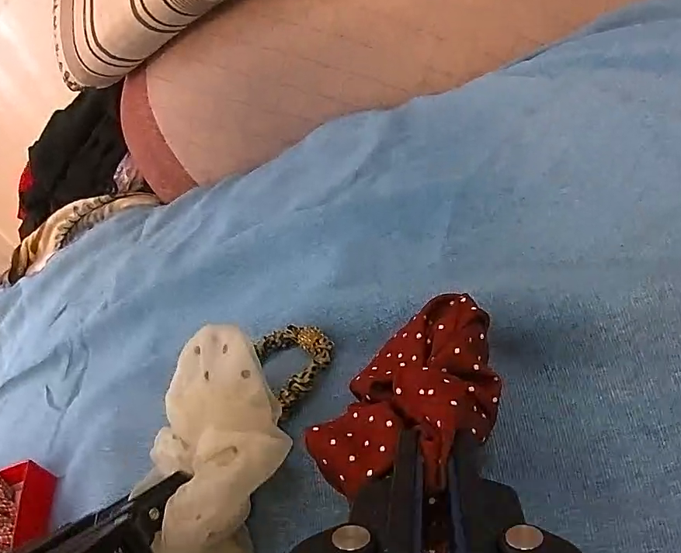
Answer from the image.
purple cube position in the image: not in this picture
depth at the red white-dotted scrunchie (cm): 11.7
